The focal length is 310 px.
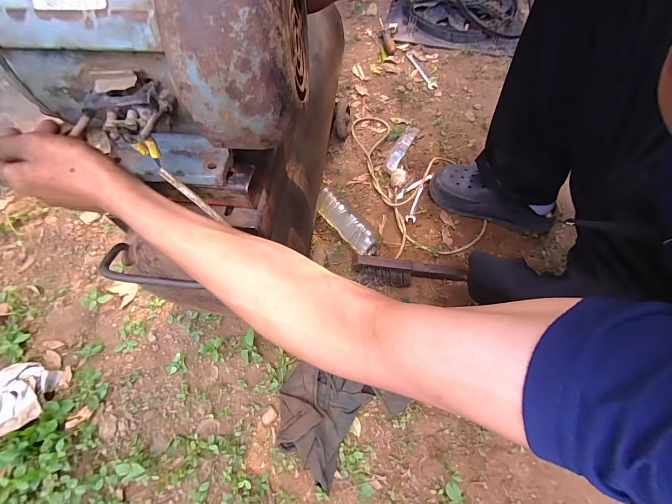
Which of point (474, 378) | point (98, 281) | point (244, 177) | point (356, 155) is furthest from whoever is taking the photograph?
point (356, 155)

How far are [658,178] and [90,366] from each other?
851mm

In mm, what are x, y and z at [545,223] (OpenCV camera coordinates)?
(441, -60, 643)

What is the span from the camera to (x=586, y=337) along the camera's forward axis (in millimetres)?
144

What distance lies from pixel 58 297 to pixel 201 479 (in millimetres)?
454

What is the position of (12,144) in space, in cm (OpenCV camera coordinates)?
(-27.4, -9.1, 25.9)

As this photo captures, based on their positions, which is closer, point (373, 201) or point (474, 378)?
point (474, 378)

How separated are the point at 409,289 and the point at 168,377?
47.4cm

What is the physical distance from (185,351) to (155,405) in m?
0.094

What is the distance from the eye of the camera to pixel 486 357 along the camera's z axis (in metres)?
0.159

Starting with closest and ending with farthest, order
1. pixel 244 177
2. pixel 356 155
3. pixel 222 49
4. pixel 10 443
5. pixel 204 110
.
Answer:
pixel 222 49
pixel 204 110
pixel 244 177
pixel 10 443
pixel 356 155

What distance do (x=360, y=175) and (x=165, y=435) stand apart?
655 mm

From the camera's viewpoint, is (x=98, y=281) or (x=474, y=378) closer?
(x=474, y=378)

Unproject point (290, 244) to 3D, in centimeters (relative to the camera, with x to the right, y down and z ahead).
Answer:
(-5.9, -1.0, 39.6)

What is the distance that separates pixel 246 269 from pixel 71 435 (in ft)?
1.676

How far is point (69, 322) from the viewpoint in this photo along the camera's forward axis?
1.920 feet

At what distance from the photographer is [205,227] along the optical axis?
0.844 ft

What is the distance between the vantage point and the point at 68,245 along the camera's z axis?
66.1 cm

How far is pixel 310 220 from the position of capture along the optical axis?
0.463 metres

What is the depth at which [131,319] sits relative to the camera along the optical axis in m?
0.579

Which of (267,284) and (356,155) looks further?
(356,155)

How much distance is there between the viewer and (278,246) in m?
0.264

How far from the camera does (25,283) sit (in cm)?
62.2
